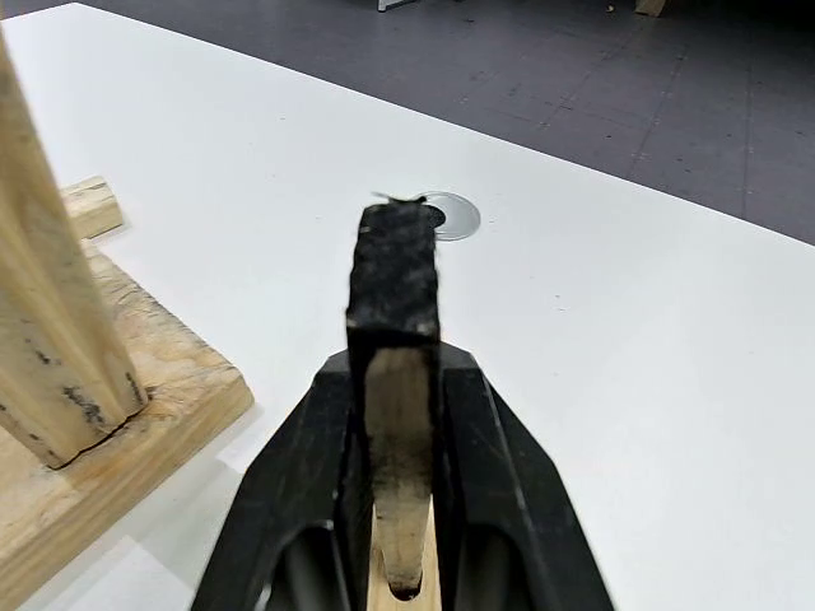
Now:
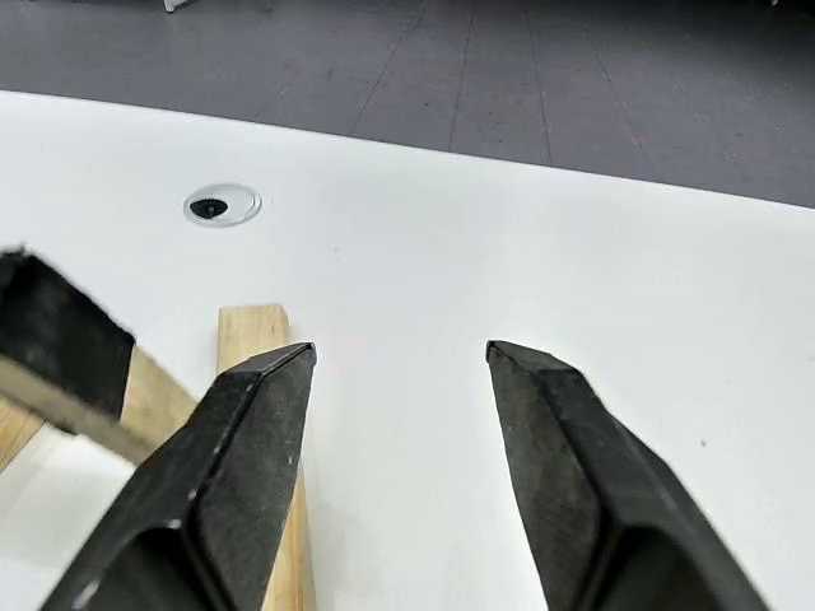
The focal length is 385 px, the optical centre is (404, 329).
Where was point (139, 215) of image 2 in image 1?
[353, 204]
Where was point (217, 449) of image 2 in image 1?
on the gripper
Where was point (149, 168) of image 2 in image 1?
[370, 156]
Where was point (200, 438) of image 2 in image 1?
on the gripper
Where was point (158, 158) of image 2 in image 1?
[380, 148]
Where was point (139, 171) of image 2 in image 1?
[360, 157]
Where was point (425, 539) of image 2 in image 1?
out of view
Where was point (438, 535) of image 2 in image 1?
out of view
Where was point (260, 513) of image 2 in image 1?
on the gripper
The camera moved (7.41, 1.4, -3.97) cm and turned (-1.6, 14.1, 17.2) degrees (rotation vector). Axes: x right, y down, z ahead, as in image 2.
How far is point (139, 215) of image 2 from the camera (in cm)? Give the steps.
In image 1: (353, 204)
Lens distortion: small
Without the rotation = (353, 204) rotated by (1.6, -14.1, -17.2) degrees = (211, 219)
Shift in x = 211 - 139 = 72 px
Pixels from centre = 211 - 404 = -193 px
Depth = (focal length × move right - pixels from centre × move ahead) / shift = (385 × 7.41 - (-193) × (-3.97)) / 72 = (2852.85 - 766.21) / 72 = 2086.64 / 72 = 29.0 cm
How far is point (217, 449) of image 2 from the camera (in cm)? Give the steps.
In image 1: it moves with the camera, so can't triangulate
Depth ≈ 5.8 cm
